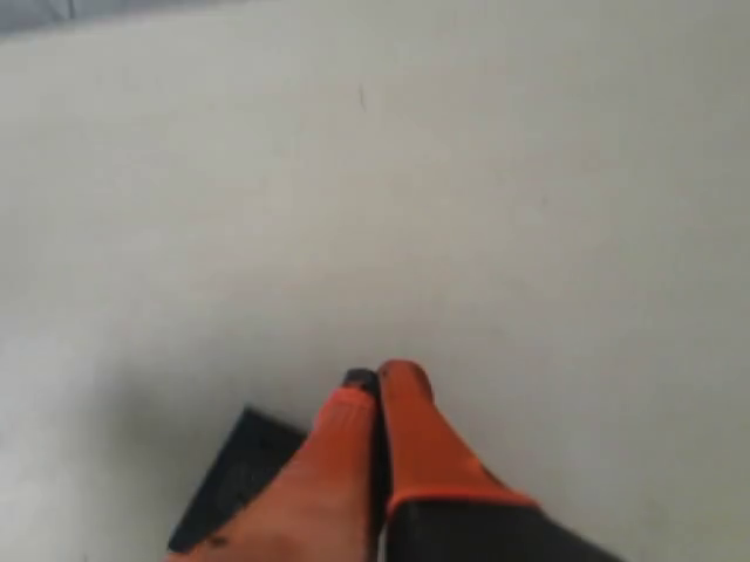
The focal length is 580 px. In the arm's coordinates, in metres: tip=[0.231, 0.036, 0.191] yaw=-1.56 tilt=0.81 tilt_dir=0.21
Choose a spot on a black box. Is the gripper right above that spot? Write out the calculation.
Black box: at (240, 474)
Where the gripper would land: (445, 484)
Gap right in the image ≈ -0.109 m
Gap up in the image ≈ 0.004 m
Image right, in the arm's axes = (cos(yaw), sin(yaw)) = (cos(-1.56), sin(-1.56)) = (0.011, -1.000)
Image up, in the arm's axes = (-sin(yaw), cos(yaw)) = (1.000, 0.011)
Move = gap right × image right + gap up × image up = -0.109 × (0.011, -1.000) + 0.004 × (1.000, 0.011) = (0.003, 0.109) m
New position = tip + move = (0.231, 0.036) + (0.003, 0.109) = (0.234, 0.145) m
Distance to move = √(0.003² + 0.109²) = 0.109 m
Lined up (within 0.02 m)? 0.109 ≥ 0.02, so no
